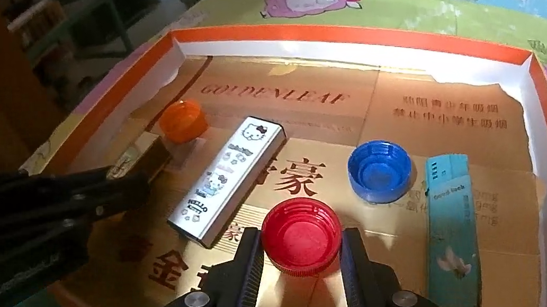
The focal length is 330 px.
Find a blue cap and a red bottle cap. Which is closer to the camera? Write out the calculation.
Blue cap: at (378, 166), depth ≈ 16.2 cm
Red bottle cap: at (302, 230), depth ≈ 12.7 cm
Compare the depths: 12.7 < 16.2
Closer: red bottle cap
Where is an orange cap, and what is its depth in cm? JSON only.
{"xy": [181, 123], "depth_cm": 19.9}
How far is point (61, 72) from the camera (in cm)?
152.2
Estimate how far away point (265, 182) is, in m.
0.17
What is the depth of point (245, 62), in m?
0.26
